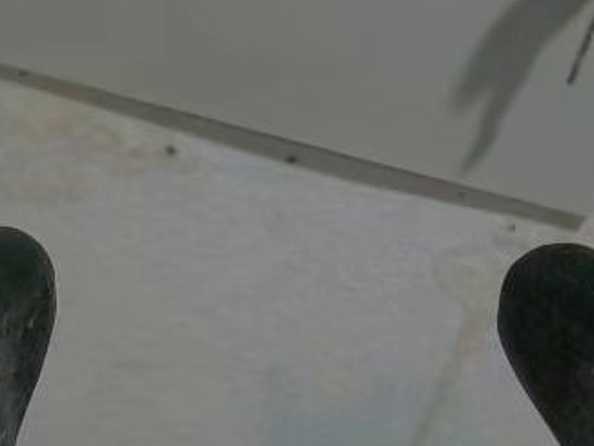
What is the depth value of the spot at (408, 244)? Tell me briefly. Close to 0.366 m.
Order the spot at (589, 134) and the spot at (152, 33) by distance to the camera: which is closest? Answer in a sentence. The spot at (152, 33) is the nearer one.
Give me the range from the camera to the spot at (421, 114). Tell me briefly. Close to 0.334 m.
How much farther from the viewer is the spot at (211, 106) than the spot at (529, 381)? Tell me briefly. 0.210 m behind.
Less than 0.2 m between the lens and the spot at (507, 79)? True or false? false
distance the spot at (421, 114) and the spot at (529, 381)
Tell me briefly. Roughly 0.243 m.
